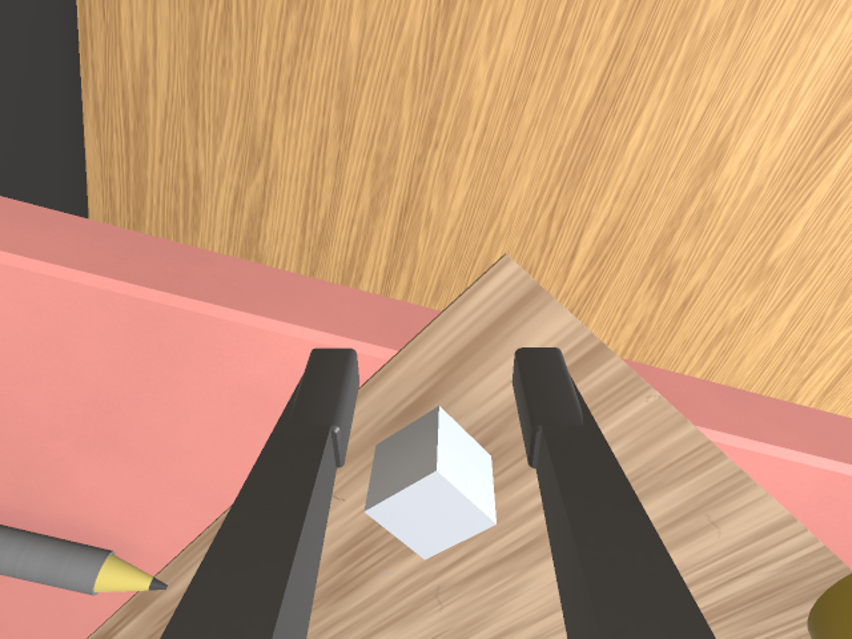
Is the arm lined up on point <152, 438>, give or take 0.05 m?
no
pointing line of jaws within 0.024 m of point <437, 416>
no
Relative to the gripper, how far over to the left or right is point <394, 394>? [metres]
left by 0.010 m
